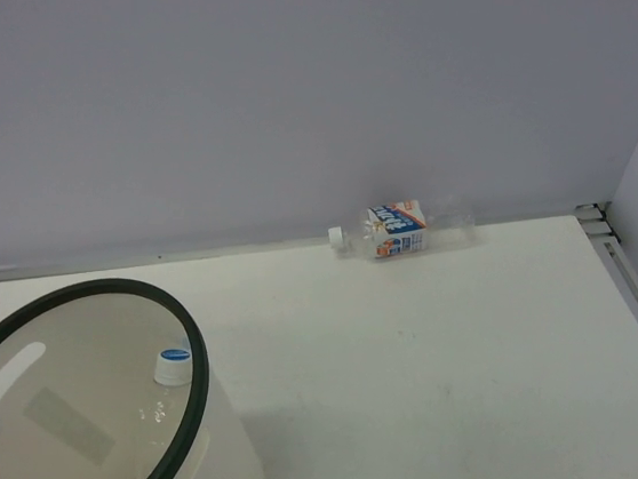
From where the camera stands, is point (168, 268) or point (409, 153) closer? point (409, 153)
Of the two, point (628, 197) and point (622, 449), which is closest to the camera? point (622, 449)
Quick one: depth of point (186, 72)? Report lengths in inches. Digits only. 17.6
Estimate the distance between the camera and point (485, 302). Report lengths in inches. Digits only. 19.5
Find the depth of point (223, 346). Report lengths in inches. Digits only. 21.1
